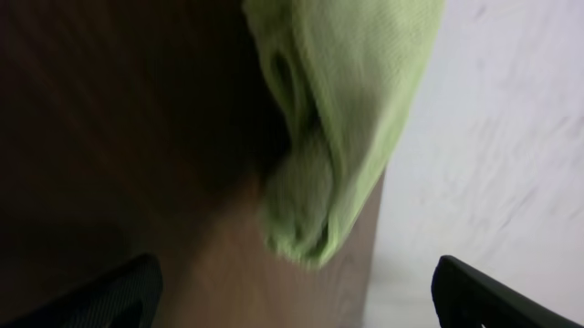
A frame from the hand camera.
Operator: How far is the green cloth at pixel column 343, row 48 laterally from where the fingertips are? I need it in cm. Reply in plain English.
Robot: Close to 1.5 cm right.
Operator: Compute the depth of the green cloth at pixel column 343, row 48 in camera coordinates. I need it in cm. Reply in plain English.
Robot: The depth is 8.6 cm.
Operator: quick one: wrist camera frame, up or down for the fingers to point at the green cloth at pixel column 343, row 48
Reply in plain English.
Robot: The gripper should go up.
